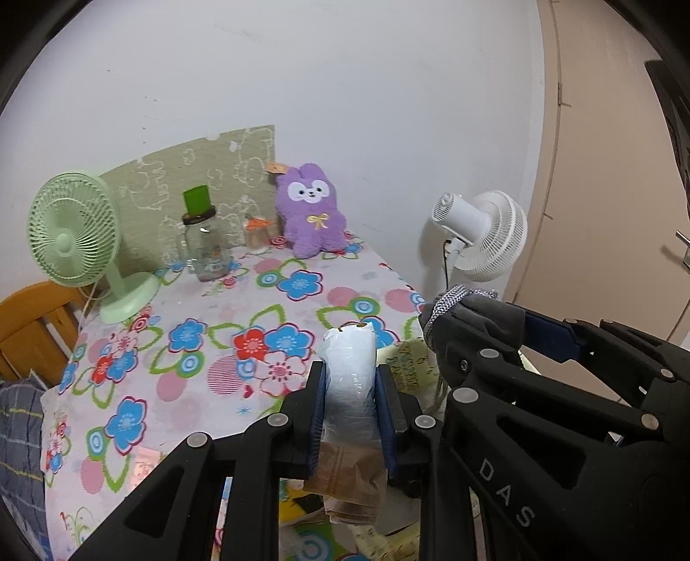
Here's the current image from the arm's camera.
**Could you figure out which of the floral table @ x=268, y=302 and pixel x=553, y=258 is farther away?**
Pixel x=553, y=258

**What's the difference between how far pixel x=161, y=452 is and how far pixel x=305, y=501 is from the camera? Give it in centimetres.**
3.9 centimetres

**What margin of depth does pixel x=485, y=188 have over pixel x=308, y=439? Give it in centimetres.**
76.5 centimetres

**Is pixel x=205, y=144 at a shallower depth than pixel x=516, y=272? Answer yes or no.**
Yes

